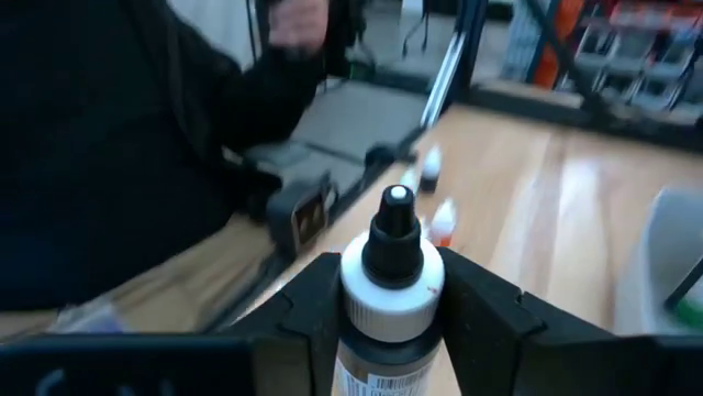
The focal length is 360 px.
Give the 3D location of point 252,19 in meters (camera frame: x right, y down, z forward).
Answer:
(-0.677, -1.206, 2.363)

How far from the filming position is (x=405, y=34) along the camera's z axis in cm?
461.7

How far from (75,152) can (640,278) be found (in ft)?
1.881

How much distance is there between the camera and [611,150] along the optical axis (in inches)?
19.12

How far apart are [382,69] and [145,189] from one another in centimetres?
46.0

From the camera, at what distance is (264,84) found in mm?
639

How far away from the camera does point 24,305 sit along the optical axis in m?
0.440

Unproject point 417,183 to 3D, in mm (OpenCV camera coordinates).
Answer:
(72, -19, 398)

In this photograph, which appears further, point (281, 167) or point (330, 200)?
point (281, 167)

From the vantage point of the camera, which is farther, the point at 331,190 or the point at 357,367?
the point at 331,190

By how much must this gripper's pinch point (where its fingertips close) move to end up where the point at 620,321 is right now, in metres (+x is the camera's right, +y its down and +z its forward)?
(0.172, 0.065, 0.132)

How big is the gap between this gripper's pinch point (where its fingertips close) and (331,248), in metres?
0.200

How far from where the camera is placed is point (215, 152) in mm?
618

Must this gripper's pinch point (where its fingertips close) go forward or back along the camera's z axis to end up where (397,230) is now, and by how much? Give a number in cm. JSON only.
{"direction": "back", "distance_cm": 2.8}

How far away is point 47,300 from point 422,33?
487.8 centimetres

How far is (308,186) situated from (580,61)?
6.848 feet

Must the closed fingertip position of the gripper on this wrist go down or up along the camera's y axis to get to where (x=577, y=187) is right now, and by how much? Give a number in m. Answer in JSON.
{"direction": "up", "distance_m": 0.032}

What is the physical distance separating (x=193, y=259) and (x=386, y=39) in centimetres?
422.7

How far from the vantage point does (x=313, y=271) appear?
86 mm

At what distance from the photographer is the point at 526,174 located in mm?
424

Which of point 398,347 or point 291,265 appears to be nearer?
point 398,347

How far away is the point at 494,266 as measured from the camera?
0.295 metres

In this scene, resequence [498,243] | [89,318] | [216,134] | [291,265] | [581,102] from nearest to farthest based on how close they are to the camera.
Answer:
[291,265], [498,243], [89,318], [581,102], [216,134]

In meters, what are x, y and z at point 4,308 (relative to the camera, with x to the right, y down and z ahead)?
(-0.431, 0.134, 0.437)

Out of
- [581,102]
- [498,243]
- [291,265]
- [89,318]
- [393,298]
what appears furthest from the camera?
[581,102]

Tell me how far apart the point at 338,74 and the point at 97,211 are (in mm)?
468

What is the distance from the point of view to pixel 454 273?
0.087 m
